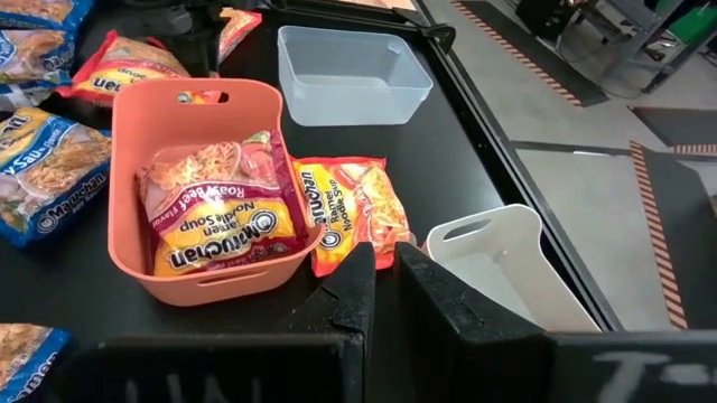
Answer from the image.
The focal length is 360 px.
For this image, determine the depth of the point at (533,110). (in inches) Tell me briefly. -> The range from the camera to the point at (533,110) is 94.5 inches.
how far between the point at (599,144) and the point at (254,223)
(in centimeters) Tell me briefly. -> The estimated distance from the point at (254,223) to the point at (599,144) is 268.0 centimeters.
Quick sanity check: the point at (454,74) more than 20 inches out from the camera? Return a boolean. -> True
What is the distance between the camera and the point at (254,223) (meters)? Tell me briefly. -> The z-distance from the camera to the point at (254,223) is 0.290 meters.
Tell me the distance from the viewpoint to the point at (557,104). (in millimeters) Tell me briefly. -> Measured from the camera, the point at (557,104) is 2543 millimeters away.
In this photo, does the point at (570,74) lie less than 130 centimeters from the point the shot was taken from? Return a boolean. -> False
